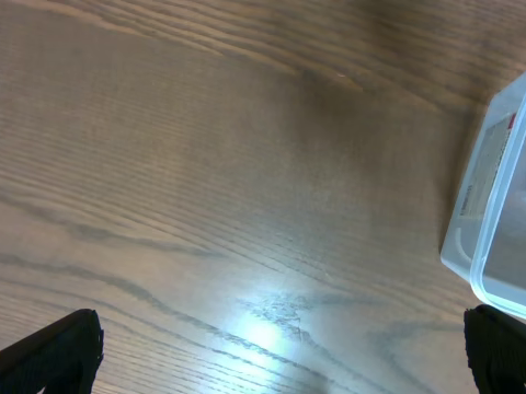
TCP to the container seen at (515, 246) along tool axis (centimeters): 20
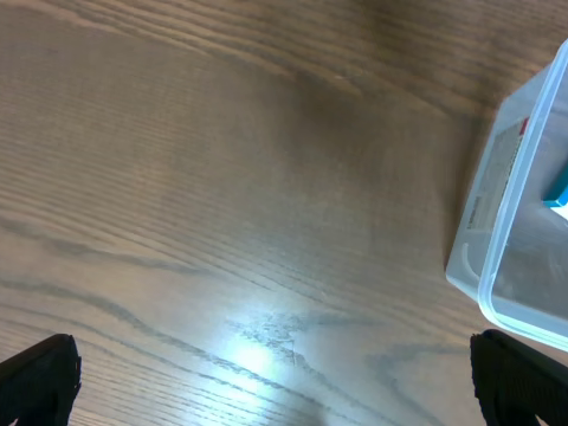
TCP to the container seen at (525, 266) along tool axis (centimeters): 19
